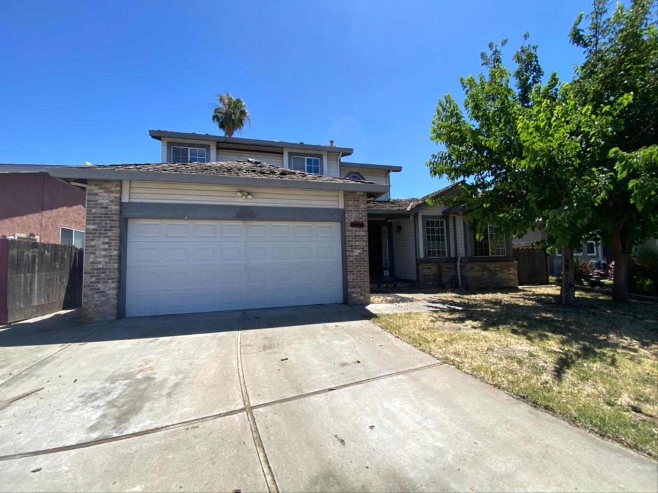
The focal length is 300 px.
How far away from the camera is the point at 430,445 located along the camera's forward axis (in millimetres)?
2465

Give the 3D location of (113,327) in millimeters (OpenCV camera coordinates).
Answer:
(-4304, 1619, 6055)

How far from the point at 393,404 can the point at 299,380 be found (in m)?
1.18

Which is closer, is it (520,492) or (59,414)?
(520,492)

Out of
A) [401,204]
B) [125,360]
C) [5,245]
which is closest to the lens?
[125,360]

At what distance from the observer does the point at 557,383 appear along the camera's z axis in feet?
11.4

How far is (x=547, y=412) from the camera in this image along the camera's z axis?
114 inches

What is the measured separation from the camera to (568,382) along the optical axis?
11.5ft

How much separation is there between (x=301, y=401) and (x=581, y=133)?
834 centimetres

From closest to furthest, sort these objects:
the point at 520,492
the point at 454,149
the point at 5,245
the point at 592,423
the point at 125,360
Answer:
the point at 520,492 < the point at 592,423 < the point at 125,360 < the point at 5,245 < the point at 454,149

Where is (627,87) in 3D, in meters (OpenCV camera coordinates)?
(7.40, -3.96, 7.53)

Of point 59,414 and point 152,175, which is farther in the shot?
point 152,175

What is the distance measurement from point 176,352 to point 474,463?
4186 millimetres

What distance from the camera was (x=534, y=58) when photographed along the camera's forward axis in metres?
9.88

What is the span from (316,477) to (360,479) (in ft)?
1.01

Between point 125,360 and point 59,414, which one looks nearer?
point 59,414

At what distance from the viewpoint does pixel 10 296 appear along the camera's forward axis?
21.6 ft

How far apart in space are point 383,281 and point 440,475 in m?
11.1

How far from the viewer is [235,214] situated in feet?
24.2

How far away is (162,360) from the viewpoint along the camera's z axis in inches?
172

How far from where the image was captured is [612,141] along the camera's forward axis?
745cm

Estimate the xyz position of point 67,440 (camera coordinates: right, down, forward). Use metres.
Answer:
(-2.22, 1.65, 2.58)

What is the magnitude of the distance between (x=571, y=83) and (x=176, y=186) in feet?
35.5
